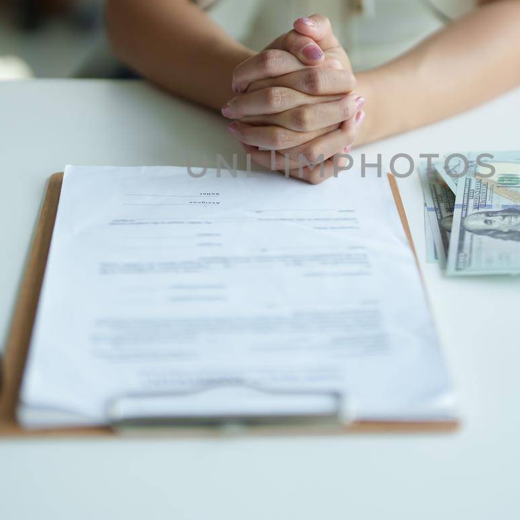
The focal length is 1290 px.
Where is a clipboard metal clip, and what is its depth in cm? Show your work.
Location: (228, 409)
Edges: (108, 411), (346, 405)
Size in pixels = √((346 - 108)² + (411 - 405)²) = 238 px
Physical size ≈ 11.7 cm
Depth = focal length · physical size / size in pixels = 1290 · 11.7 / 238 = 63.4 cm
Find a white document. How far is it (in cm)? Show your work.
Location: (228, 301)
Edges: (41, 295), (427, 308)
Size in pixels = √((427 - 41)² + (308 - 295)²) = 386 px
Physical size ≈ 20.9 cm
Depth = focal length · physical size / size in pixels = 1290 · 20.9 / 386 = 69.8 cm
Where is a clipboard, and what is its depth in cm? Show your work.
Location: (25, 334)
Edges: (9, 340), (460, 423)
Size in pixels = √((460 - 9)² + (423 - 340)²) = 459 px
Physical size ≈ 23.4 cm
Depth = focal length · physical size / size in pixels = 1290 · 23.4 / 459 = 65.8 cm
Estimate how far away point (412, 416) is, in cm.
63.9
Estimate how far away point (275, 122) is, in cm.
84.6
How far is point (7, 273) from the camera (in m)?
0.73
